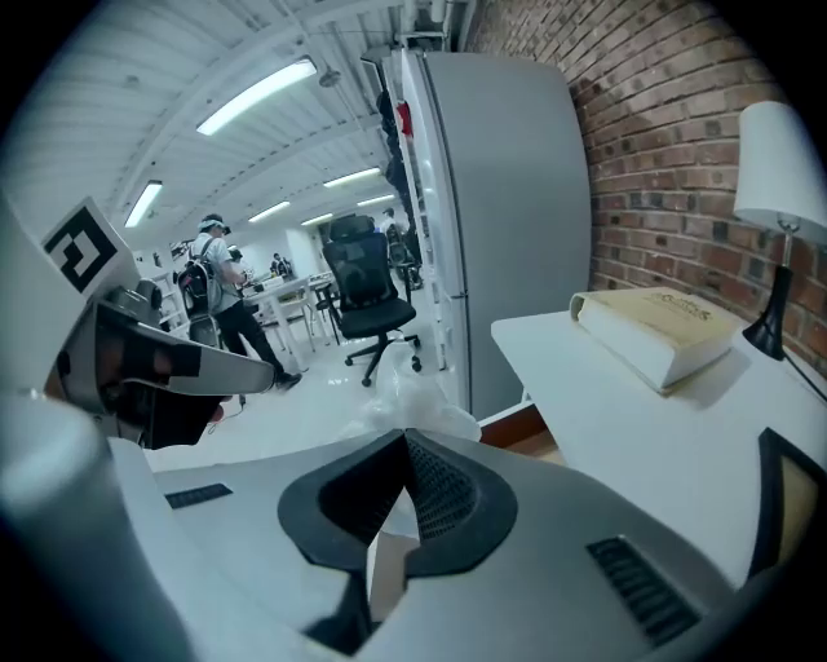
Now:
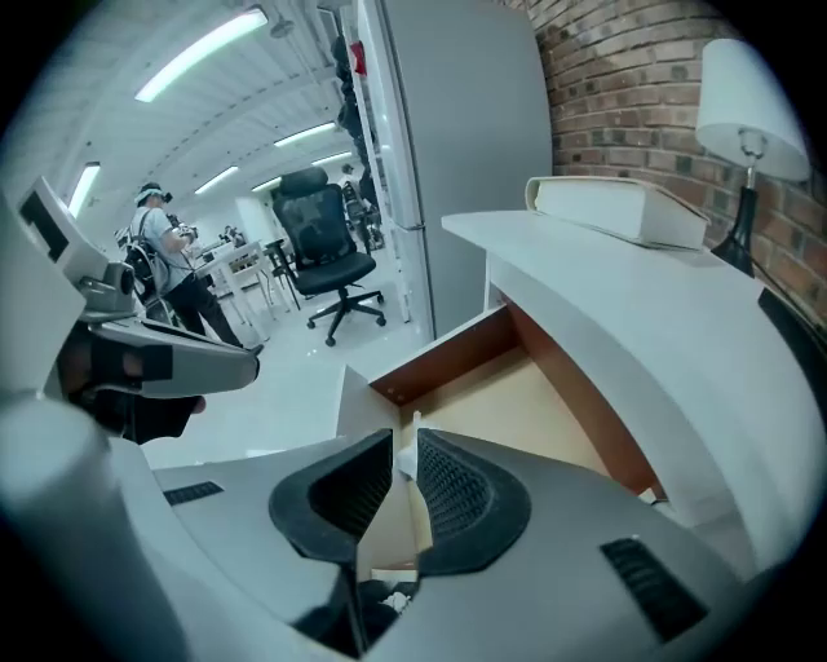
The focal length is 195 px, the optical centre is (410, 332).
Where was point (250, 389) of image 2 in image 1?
[284, 417]
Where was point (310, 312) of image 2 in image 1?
[349, 349]
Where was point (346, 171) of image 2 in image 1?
[390, 214]
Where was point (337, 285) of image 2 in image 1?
[379, 330]
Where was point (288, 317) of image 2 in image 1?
[327, 350]
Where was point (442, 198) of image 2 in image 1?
[485, 267]
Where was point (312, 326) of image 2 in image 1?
[349, 363]
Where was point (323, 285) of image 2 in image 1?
[365, 330]
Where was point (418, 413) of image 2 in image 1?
hidden
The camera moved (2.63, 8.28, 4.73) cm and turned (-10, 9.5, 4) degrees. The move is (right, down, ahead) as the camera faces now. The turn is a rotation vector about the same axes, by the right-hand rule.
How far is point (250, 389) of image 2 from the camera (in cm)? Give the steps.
Same point in image 1: (284, 417)
Lens distortion: too large to triangulate
Depth ≈ 107.2 cm
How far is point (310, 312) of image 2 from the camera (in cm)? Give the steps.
Same point in image 1: (349, 349)
Lens distortion: small
With the camera's turn undone = (349, 349) rotated by (10, -9.5, -4) degrees = (312, 321)
Shift in y = 321 − 312 = 9 px, too small to triangulate
Depth ≈ 172.4 cm
